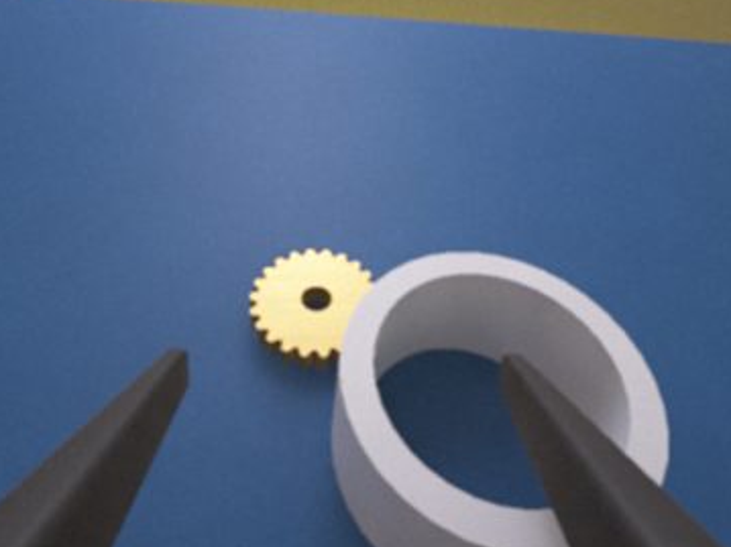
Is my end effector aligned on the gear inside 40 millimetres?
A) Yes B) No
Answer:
A
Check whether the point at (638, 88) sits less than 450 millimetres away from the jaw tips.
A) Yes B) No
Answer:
A
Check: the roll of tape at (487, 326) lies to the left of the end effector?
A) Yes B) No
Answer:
B
